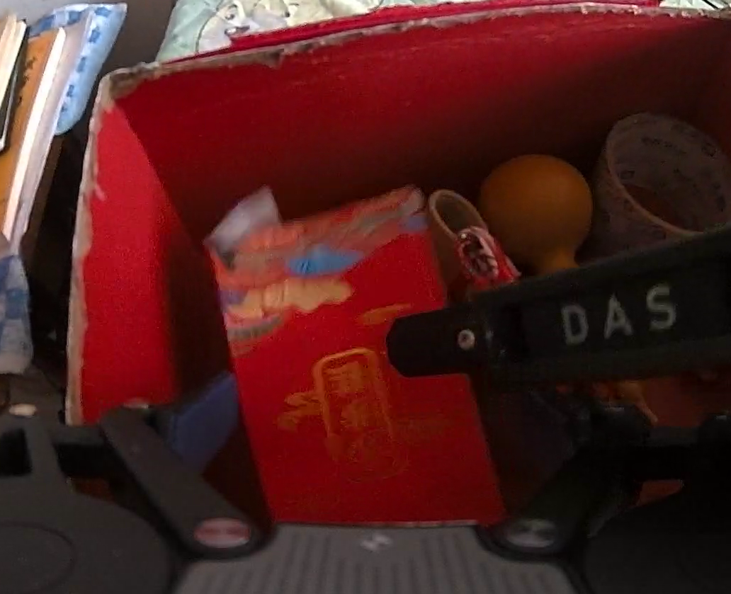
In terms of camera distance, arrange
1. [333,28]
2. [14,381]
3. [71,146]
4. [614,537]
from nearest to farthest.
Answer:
[614,537] → [333,28] → [14,381] → [71,146]

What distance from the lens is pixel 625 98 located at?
223mm

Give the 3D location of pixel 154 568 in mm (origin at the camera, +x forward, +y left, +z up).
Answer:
(53, 25, -33)

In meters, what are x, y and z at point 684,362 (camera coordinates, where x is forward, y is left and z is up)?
(0.061, -0.042, -0.010)

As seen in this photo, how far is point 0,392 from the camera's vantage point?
0.889 ft

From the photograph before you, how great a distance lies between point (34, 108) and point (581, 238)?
1.330 ft

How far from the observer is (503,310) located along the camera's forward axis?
0.091 meters

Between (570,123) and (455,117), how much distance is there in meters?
0.063

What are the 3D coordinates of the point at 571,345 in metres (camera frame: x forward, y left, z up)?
(0.080, -0.033, -0.008)

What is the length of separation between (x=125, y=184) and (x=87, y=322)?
6.7cm

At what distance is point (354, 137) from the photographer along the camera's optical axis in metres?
0.218

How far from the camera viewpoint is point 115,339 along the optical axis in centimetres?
14.4

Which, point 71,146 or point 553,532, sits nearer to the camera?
point 553,532

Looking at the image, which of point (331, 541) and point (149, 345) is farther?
point (149, 345)

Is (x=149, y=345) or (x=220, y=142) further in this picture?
(x=220, y=142)

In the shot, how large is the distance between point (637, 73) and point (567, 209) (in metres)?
0.076

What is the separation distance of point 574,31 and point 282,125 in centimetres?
12.6

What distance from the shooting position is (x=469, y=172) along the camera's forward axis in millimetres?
252

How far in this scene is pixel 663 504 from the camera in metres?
0.063

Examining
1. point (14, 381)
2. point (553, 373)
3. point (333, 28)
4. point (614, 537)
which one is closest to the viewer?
point (614, 537)

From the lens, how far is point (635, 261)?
0.216 feet

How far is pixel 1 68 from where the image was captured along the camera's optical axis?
337 mm
